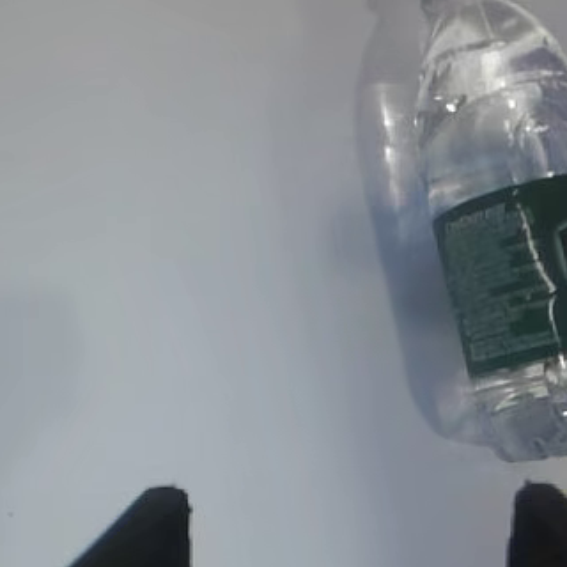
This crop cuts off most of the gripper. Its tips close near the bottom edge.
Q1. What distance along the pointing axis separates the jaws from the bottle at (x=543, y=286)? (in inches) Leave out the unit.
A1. 5.7

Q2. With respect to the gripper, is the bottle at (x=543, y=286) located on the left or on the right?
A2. right

